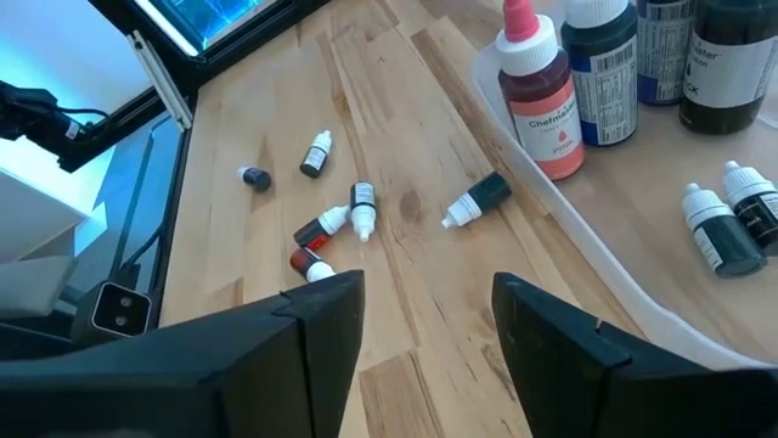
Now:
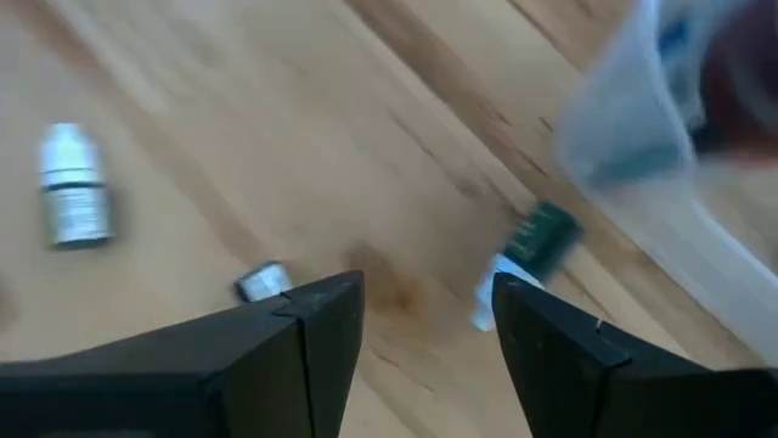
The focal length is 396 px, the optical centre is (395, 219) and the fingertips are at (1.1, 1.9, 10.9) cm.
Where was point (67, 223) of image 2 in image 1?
[308, 158]
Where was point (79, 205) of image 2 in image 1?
[315, 154]
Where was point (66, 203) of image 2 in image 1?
[312, 152]
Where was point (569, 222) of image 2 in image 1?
[503, 181]
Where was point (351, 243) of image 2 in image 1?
[408, 190]
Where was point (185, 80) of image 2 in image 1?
[375, 122]
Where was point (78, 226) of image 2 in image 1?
[311, 161]
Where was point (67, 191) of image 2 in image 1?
[314, 149]
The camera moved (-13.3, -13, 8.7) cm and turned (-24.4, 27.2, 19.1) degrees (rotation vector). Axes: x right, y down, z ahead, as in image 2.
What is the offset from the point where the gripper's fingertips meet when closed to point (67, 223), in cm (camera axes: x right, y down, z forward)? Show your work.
In image 1: (308, 158)
Lens distortion: small
Corrected for the turn = (308, 158) rotated by (24.4, -27.2, -19.1) degrees = (-41, 2)
Disparity in y = 2 - 223 = -221 px
Pixels from centre = 2 - 219 = -217 px
Depth = (focal length · move down - pixels from centre · move ahead) / disparity = (396 · (-13) - (-217) · 8.7) / (-221) = (-5148 - (-1887.9)) / (-221) = -3260.1 / (-221) = 14.8 cm
Right of the camera = (x - centre x) · depth / focal length = (67 - 395) · 14.8 / 396 = -12.3 cm
Down from the camera = (y - centre y) · depth / focal length = (223 - 219) · 14.8 / 396 = 0.1 cm
From the fingertips = (right, down, depth) - fingertips = (-12.3, 0.1, 14.8) - (1.1, 1.9, 10.9) = (-13.4, -1.8, 3.9) cm
Would the fingertips close on that exact spot? no
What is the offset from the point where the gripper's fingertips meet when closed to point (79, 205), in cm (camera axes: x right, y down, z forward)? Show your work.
In image 1: (315, 154)
Lens distortion: small
Corrected for the turn = (315, 154) rotated by (24.4, -27.2, -19.1) degrees = (-32, -7)
Disparity in y = -7 - 205 = -212 px
Pixels from centre = -7 - 219 = -226 px
Depth = (focal length · move down - pixels from centre · move ahead) / disparity = (396 · (-13) - (-226) · 8.7) / (-212) = (-5148 - (-1966.2)) / (-212) = -3181.8 / (-212) = 15.0 cm
Right of the camera = (x - centre x) · depth / focal length = (79 - 395) · 15.0 / 396 = -12.0 cm
Down from the camera = (y - centre y) · depth / focal length = (205 - 219) · 15.0 / 396 = -0.5 cm
From the fingertips = (right, down, depth) - fingertips = (-12.0, -0.5, 15.0) - (1.1, 1.9, 10.9) = (-13.1, -2.4, 4.1) cm
Would the fingertips close on that exact spot? no
